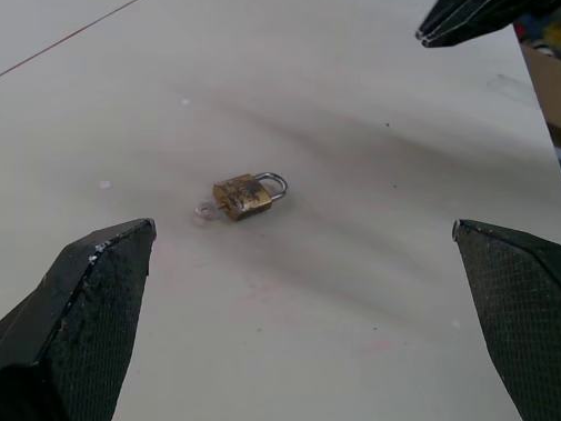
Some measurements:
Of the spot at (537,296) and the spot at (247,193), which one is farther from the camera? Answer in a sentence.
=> The spot at (247,193) is the farther one.
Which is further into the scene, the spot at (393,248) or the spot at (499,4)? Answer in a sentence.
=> It's the spot at (393,248).
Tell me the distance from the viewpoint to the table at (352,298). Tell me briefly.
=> Estimated at 20.2cm.
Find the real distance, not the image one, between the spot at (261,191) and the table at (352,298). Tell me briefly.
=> About 6.7cm apart.
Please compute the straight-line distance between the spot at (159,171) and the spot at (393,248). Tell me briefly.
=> About 12.6cm apart.
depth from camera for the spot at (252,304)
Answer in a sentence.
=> Its depth is about 18.5cm.
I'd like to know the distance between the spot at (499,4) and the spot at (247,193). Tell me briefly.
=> Approximately 13.3cm.
